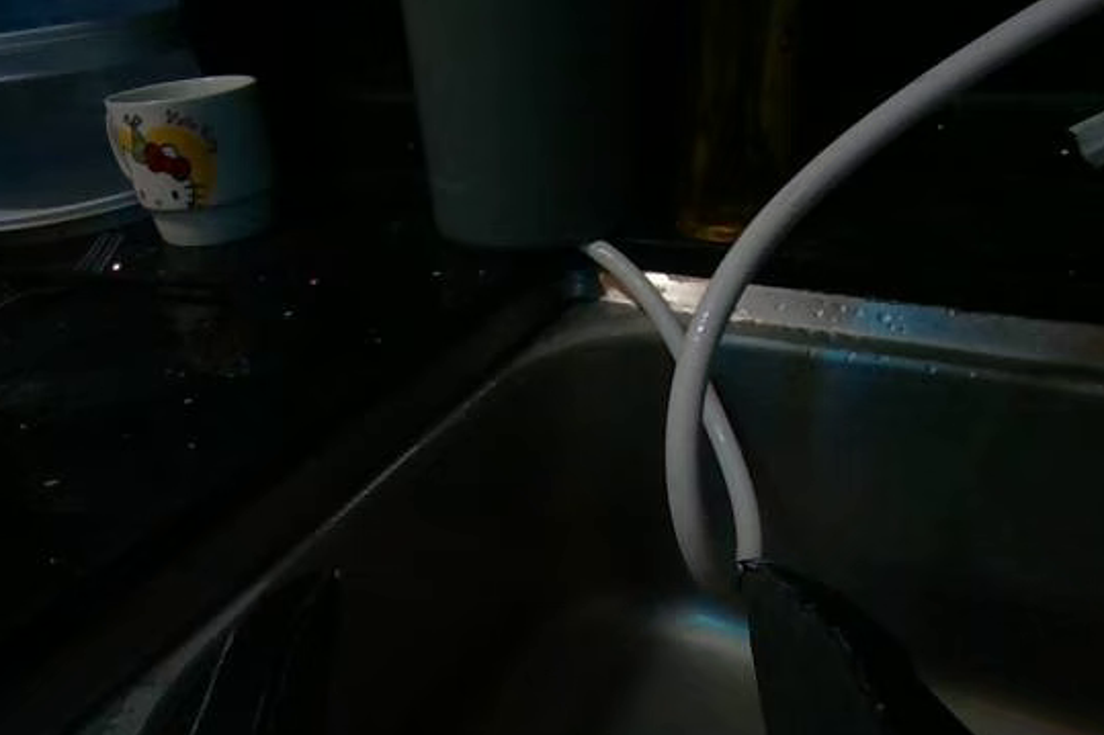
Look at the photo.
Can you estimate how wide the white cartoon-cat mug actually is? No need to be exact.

0.08 metres

